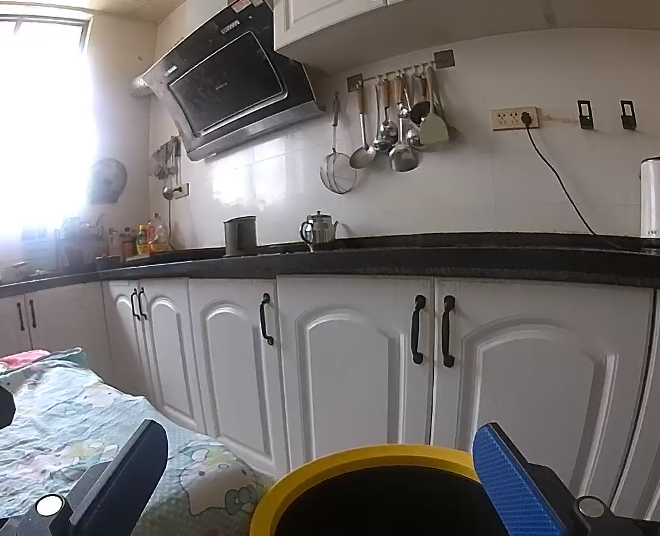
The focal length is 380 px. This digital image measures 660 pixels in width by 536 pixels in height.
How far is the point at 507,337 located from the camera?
22.73 inches

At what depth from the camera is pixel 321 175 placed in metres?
1.485

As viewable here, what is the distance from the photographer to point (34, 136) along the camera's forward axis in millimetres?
1739

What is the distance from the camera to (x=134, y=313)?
1.408 m

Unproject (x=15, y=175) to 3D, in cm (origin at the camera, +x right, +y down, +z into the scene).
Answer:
(-187.0, -64.5, 164.6)

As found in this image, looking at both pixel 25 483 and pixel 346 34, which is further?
pixel 346 34

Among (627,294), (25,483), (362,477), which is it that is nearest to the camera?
(25,483)

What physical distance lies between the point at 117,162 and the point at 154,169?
266mm

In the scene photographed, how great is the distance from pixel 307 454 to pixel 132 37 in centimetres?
304.1

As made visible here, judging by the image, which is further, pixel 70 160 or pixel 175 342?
pixel 70 160

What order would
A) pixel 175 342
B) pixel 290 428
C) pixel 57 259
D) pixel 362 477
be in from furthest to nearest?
pixel 57 259, pixel 175 342, pixel 290 428, pixel 362 477

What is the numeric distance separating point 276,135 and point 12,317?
1.455m

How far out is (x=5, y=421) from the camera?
0.365 feet

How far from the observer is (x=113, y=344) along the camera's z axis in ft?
5.247

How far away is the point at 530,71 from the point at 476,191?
46.8 centimetres

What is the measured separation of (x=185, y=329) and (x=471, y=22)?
138.0 centimetres

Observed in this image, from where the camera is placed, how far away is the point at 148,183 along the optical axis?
92.49 inches

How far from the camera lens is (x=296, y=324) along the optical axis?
86.4 cm

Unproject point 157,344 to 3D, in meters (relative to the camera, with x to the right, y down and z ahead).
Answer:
(-0.661, 0.279, 1.320)

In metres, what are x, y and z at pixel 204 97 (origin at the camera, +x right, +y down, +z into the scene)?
(-0.598, -0.851, 1.649)

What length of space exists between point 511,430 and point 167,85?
2.029 meters

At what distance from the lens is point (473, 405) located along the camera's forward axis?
2.027 ft

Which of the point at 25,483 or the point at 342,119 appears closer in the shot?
the point at 25,483
